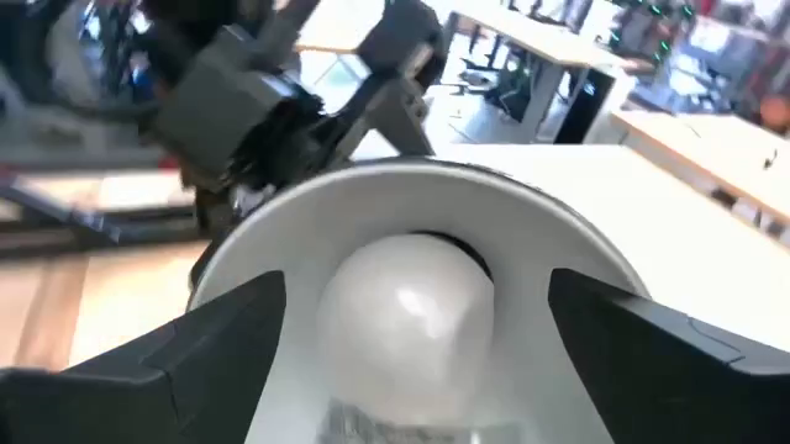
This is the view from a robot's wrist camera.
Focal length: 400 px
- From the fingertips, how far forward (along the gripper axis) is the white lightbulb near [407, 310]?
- 2.2 centimeters
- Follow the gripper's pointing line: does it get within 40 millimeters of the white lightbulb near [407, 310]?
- yes
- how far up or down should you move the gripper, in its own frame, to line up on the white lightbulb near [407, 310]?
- down by 2.0 centimeters
